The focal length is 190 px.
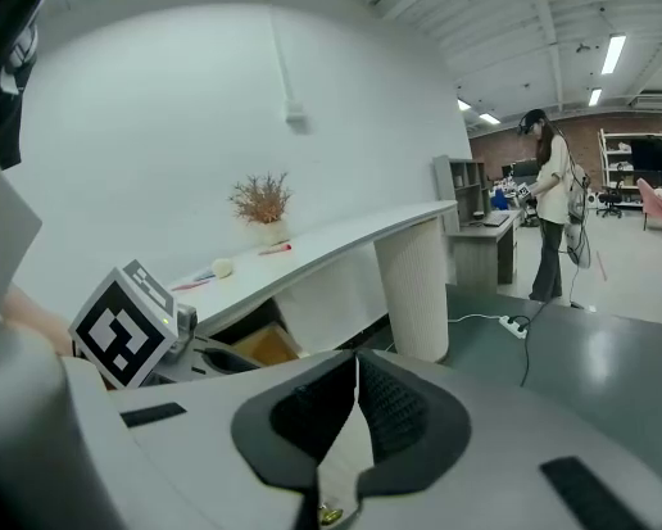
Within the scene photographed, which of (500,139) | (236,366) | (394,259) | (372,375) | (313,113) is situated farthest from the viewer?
(500,139)

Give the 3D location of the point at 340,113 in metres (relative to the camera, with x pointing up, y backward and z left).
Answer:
(0.845, -0.914, -0.030)

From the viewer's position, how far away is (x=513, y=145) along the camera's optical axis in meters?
3.436

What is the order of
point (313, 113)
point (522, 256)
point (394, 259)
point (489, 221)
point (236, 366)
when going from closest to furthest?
1. point (236, 366)
2. point (394, 259)
3. point (313, 113)
4. point (489, 221)
5. point (522, 256)

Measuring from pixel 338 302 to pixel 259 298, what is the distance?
2.738ft

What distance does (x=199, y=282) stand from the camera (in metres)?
0.442

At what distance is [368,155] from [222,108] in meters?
0.802

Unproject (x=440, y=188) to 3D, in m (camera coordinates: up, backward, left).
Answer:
(0.607, -1.304, -0.851)

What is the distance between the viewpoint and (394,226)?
483 millimetres

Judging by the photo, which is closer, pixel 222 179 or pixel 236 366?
pixel 236 366

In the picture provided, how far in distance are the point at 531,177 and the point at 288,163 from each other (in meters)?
4.094

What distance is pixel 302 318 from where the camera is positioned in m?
0.991

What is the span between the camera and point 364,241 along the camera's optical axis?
430 millimetres

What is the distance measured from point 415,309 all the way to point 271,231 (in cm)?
65.1

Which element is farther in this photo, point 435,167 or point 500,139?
point 500,139

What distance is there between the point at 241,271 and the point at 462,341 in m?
1.110

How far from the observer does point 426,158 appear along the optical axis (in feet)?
4.198

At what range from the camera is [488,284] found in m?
1.244

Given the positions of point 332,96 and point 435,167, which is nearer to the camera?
point 332,96

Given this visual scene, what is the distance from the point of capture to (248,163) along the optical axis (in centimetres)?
76.7

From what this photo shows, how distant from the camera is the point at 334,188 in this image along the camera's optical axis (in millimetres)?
969

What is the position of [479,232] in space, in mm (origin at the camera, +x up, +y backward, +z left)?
(232, -1179, -1093)

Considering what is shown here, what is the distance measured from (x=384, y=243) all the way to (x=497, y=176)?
6.493 metres
